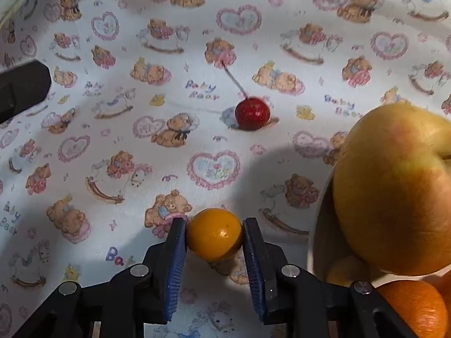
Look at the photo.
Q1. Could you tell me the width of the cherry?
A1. 1.0 in.

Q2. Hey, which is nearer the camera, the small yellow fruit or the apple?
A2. The apple.

